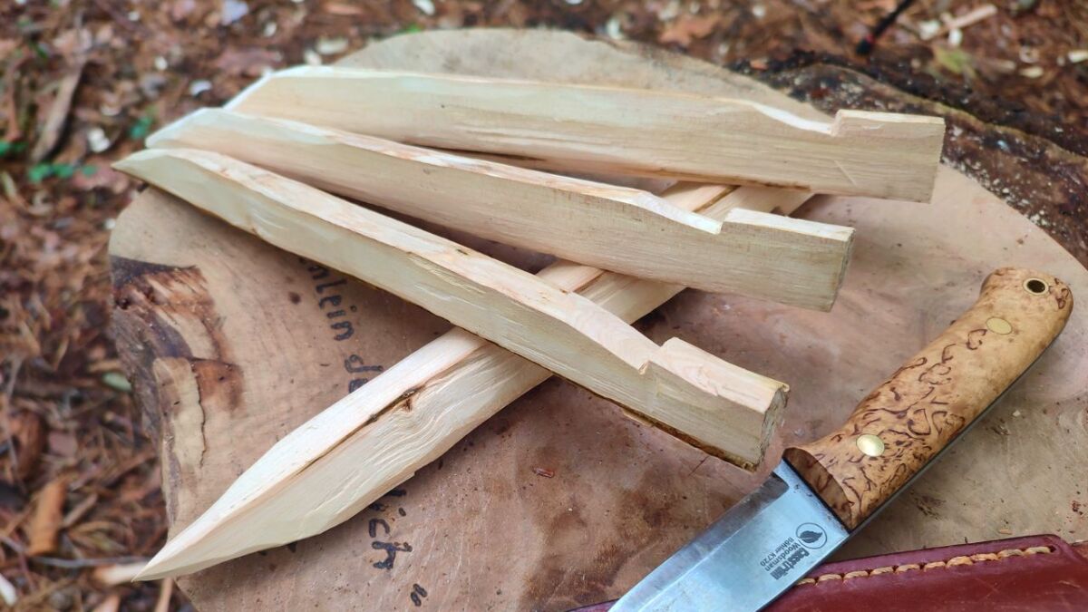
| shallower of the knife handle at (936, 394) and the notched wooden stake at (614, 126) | the knife handle |
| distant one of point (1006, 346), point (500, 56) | point (500, 56) |
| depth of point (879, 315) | 0.44 meters |
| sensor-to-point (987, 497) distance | 0.40 meters |
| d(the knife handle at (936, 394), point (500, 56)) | 0.27 meters |
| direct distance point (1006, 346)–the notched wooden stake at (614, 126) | 0.16 meters |
